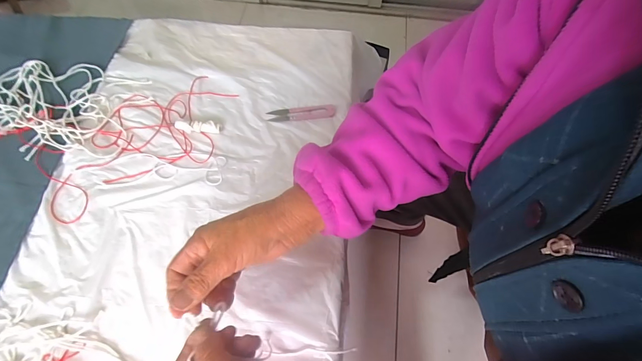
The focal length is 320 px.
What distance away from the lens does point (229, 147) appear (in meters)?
0.466

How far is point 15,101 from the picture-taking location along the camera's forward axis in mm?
498

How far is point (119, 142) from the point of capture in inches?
18.55

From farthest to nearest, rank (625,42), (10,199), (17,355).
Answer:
(10,199) > (17,355) > (625,42)

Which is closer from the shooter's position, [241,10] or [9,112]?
[9,112]

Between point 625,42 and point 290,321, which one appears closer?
point 625,42

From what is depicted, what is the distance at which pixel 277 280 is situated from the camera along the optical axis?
1.283 ft

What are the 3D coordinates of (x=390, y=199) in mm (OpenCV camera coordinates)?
(69, 19, 319)

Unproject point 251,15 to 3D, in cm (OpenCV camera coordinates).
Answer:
(-28.1, -66.5, 128.3)

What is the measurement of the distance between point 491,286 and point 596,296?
0.239 feet

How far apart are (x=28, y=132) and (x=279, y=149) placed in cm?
36.9

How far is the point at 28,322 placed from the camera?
368 millimetres

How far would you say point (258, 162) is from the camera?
45.5 cm

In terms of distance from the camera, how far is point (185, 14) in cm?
129.1

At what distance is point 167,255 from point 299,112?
27.2 cm

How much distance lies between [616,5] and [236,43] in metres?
0.527

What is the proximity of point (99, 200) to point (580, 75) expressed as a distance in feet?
1.706

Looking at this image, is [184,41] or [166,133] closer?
[166,133]

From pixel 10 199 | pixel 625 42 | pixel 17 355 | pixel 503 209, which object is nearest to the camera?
pixel 625 42

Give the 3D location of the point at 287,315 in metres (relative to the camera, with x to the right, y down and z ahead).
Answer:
(-0.040, 0.158, 0.372)

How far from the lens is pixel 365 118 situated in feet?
1.034

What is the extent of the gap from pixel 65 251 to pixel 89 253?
0.100ft

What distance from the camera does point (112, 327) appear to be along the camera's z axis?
0.369 metres
